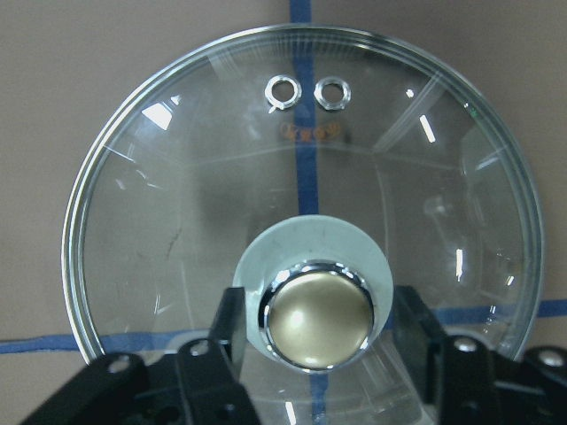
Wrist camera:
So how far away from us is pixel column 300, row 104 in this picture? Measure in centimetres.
20.2 cm.
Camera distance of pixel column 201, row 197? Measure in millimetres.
Approximately 207 mm.
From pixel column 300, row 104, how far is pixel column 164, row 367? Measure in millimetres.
Estimated: 136 mm.
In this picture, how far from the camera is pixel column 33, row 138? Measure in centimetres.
The depth is 19.9 cm.
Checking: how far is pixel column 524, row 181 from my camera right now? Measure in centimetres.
I'd estimate 21.2 cm.
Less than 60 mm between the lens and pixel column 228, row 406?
no
